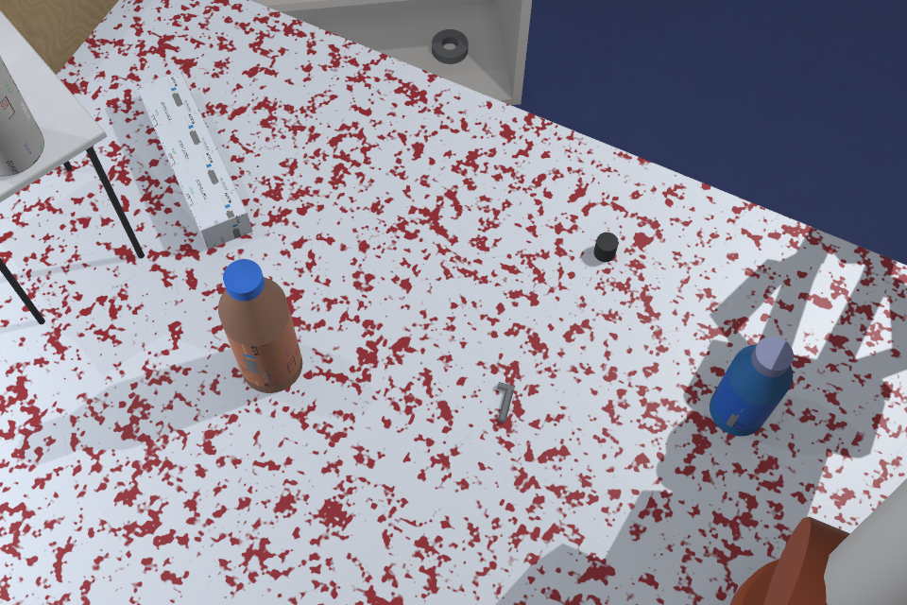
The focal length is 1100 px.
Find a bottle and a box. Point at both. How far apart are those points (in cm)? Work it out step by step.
Bottle: at (752, 387), depth ≈ 88.8 cm
Box: at (195, 160), depth ≈ 104.8 cm
Gap across the image ≈ 52.9 cm
Depth gap = 104.8 − 88.8 = 16.0 cm
Distance = √(gap across the image² + depth gap²) = √(52.9² + 16.0²) = 55.3 cm
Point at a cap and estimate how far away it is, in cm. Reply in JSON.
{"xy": [606, 247], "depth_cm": 102.7}
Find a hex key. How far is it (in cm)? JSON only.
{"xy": [505, 400], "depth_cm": 97.1}
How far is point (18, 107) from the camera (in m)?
0.795
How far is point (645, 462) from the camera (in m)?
0.953
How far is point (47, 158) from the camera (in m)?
0.847
